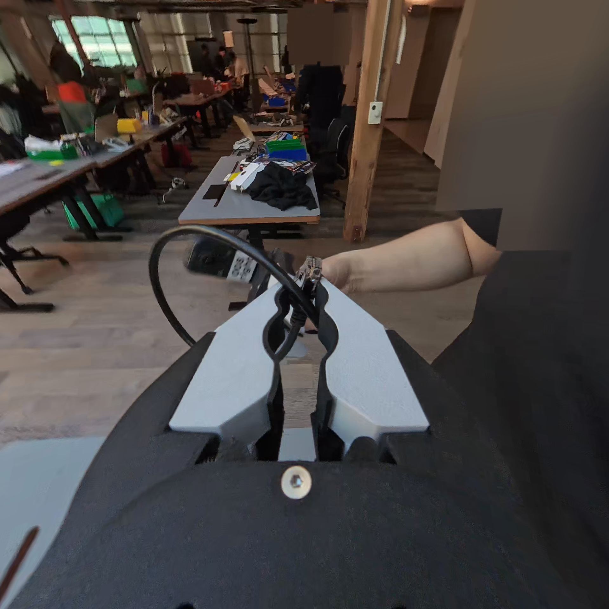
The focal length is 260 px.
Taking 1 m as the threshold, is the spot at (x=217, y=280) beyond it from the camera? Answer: Yes
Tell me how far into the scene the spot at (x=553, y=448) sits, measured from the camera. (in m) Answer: About 0.193 m
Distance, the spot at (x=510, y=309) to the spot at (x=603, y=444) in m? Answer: About 0.109 m
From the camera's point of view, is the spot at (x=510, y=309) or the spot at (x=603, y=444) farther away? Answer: The spot at (x=510, y=309)
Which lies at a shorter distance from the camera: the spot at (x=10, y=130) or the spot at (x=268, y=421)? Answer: The spot at (x=268, y=421)
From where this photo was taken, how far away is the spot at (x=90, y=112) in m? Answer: About 3.177 m
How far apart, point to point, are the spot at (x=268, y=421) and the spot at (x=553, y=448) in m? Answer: About 0.243 m
